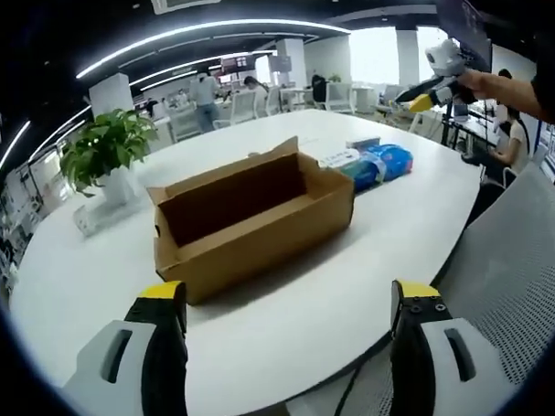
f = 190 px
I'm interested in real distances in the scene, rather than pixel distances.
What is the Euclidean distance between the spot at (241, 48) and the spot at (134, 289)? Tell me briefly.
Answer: About 7.23 m, straight-line.
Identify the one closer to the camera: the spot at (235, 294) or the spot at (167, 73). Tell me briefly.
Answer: The spot at (235, 294) sits closer.
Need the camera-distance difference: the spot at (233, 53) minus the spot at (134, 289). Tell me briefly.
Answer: The spot at (233, 53) sits 4.58 m further back.
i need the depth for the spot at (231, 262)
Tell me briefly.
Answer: 0.22 m, roughly.
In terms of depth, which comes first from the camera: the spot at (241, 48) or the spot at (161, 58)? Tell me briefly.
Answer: Looks like the spot at (161, 58).
